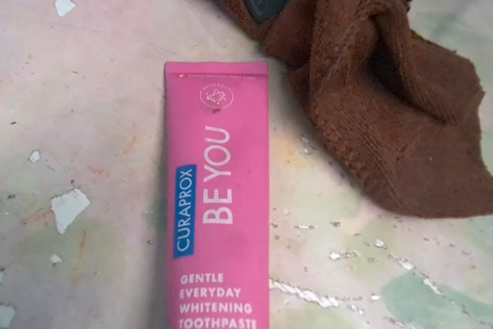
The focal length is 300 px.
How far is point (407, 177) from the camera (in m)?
0.12
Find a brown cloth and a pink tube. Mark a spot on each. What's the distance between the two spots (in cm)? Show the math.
Brown cloth: pixel (388, 94), depth ≈ 13.1 cm
Pink tube: pixel (216, 94), depth ≈ 12.2 cm
Gap across the image ≈ 7.4 cm
Depth gap = 13.1 - 12.2 = 0.9 cm
Distance = sqrt(gap across the image^2 + depth gap^2) = sqrt(7.4^2 + 0.9^2) = 7.5 cm
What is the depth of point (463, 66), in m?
0.14
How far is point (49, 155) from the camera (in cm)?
12.1
